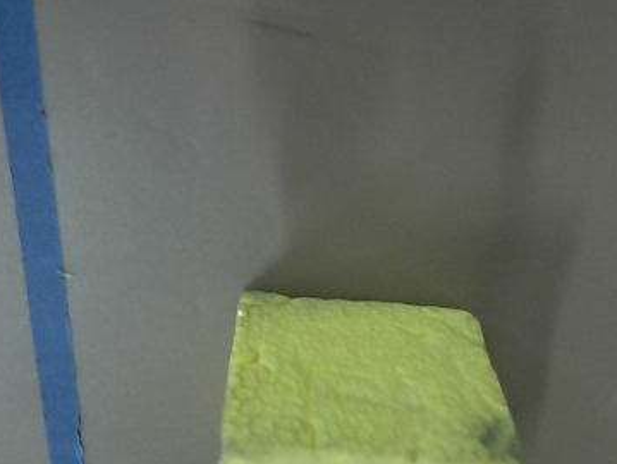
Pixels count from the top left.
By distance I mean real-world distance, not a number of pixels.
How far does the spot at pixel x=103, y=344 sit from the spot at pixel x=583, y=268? 12.3 cm
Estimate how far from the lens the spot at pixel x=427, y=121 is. 18.1 cm
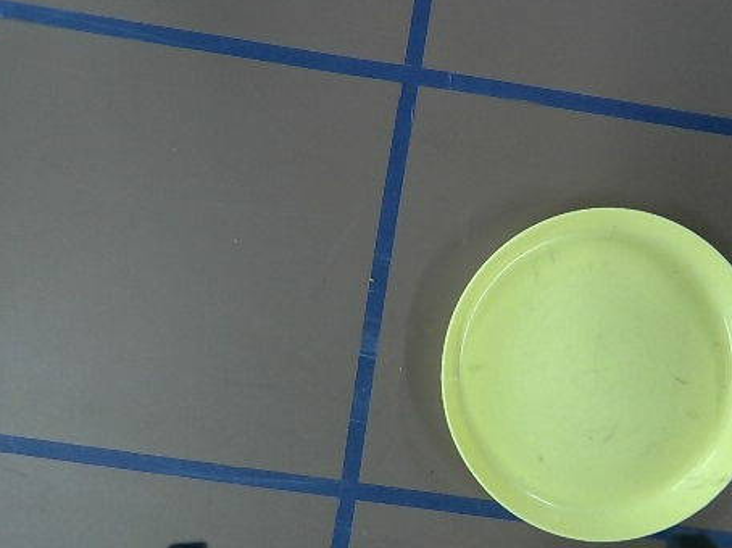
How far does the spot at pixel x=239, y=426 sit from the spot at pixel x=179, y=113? 17.8 cm
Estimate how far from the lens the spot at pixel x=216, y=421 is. 41.9 cm
